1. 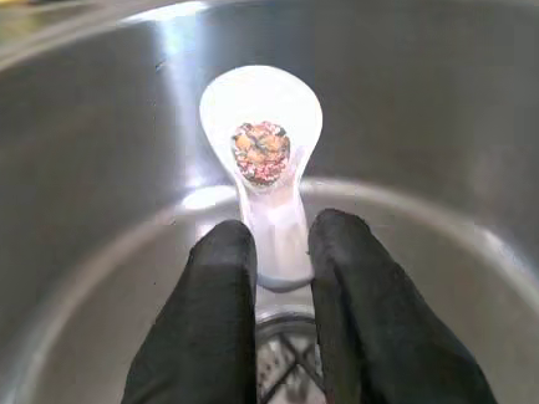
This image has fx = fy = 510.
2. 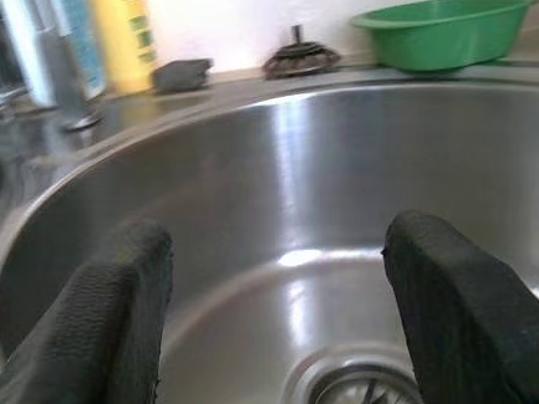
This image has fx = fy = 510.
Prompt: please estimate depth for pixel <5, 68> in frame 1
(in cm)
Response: about 30.4 cm

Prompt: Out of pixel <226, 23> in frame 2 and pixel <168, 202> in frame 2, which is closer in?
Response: pixel <168, 202> in frame 2

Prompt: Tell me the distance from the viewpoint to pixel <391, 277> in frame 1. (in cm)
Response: about 7.3 cm

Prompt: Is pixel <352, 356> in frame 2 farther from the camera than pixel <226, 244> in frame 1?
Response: yes

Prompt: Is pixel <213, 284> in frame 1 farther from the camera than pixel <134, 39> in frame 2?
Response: no

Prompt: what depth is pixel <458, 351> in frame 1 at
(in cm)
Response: about 6.6 cm

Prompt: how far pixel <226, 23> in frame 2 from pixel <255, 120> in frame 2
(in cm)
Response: about 14.2 cm

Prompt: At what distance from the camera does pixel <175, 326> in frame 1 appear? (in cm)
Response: about 6.5 cm

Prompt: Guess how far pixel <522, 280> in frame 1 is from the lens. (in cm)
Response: about 34.2 cm

